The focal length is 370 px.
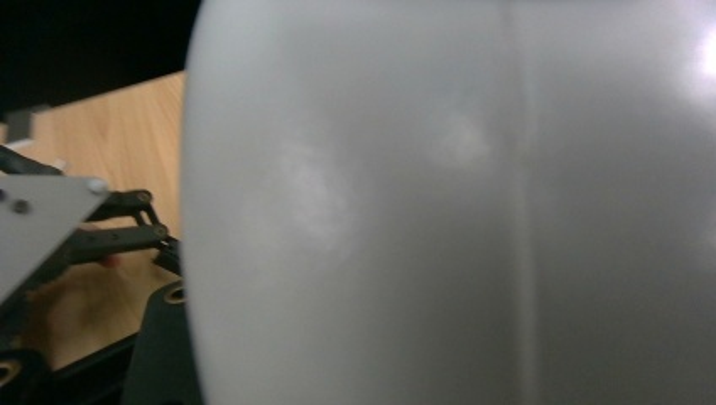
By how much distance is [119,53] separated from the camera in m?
0.950

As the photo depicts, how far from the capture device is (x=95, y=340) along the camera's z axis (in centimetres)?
21.9

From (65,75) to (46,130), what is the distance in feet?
2.576

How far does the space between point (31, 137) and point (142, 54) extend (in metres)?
0.784

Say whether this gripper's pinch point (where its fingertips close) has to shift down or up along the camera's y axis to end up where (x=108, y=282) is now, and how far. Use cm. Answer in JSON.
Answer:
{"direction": "down", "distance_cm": 4.4}

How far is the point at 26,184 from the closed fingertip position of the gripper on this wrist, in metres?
0.128

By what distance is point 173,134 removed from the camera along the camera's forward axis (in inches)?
13.04

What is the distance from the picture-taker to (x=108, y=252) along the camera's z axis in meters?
0.198

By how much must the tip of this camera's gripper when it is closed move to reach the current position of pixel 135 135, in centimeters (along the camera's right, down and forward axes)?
(-20.8, -6.9, 21.6)

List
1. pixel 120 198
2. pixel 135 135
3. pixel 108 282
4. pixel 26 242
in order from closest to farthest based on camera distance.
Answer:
pixel 26 242
pixel 120 198
pixel 108 282
pixel 135 135

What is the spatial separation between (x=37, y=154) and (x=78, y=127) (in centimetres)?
4.0

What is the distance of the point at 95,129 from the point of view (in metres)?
0.335

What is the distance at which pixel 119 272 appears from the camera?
24.6cm

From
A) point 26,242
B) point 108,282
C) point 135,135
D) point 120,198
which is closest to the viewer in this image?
point 26,242

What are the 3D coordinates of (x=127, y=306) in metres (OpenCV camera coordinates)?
(-0.146, 0.066, 0.232)

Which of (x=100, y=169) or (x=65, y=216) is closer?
(x=65, y=216)

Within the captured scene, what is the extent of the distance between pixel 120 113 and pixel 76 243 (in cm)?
21.7

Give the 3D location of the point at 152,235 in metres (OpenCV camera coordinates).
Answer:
(-0.117, 0.018, 0.209)

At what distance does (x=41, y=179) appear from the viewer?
0.132 meters

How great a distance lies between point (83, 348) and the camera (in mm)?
217

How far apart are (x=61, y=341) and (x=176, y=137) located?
0.181 m

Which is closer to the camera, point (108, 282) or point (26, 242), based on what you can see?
point (26, 242)

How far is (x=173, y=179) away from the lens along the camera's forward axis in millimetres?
298

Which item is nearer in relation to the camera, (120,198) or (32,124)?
(120,198)

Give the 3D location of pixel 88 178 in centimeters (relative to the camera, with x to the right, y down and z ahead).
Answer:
(-10.6, -1.0, 14.4)
